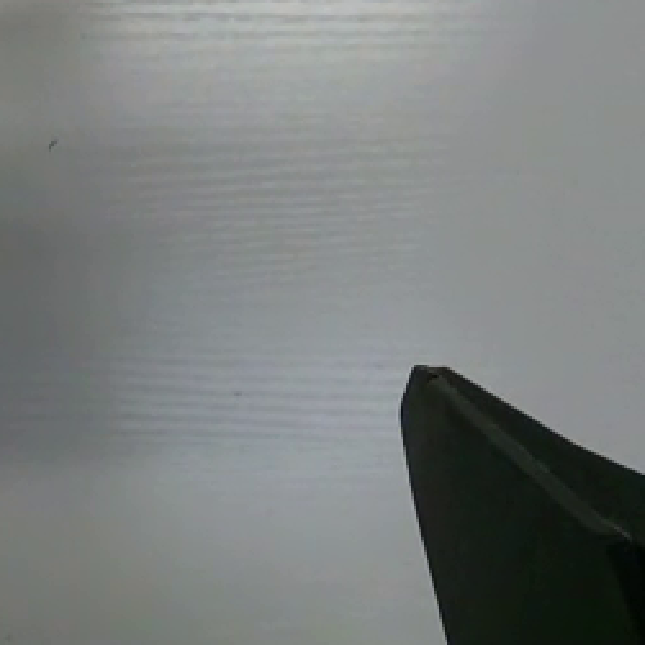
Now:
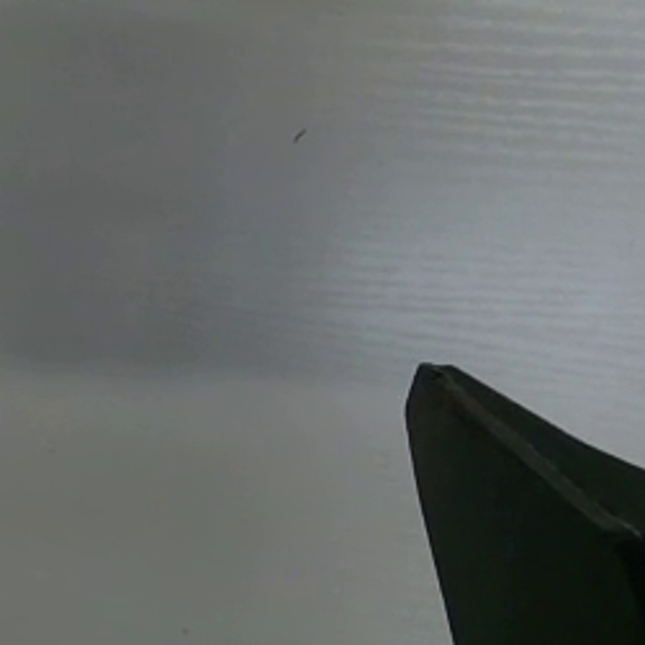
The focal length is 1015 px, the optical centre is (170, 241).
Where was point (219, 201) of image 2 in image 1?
out of view
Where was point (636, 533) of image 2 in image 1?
on the gripper
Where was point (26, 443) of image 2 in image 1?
out of view
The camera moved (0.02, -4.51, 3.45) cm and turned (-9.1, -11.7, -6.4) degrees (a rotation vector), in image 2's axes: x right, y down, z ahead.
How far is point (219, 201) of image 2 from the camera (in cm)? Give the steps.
In image 1: out of view, so can't triangulate
Depth ≈ 24.4 cm
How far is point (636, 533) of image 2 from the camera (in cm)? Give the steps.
In image 1: it moves with the camera, so can't triangulate
Depth ≈ 8.3 cm
